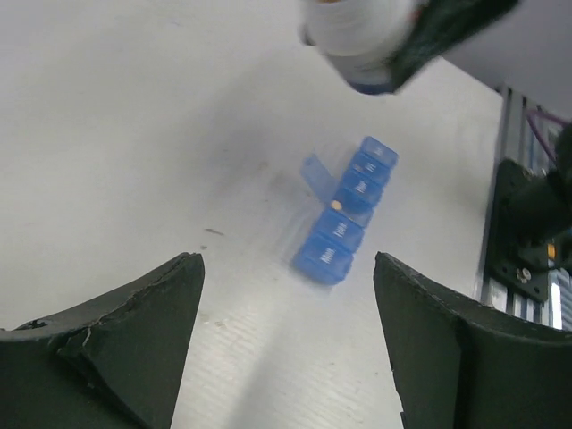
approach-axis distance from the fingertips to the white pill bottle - 7.1 cm
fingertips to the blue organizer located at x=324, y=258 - 12.6 cm
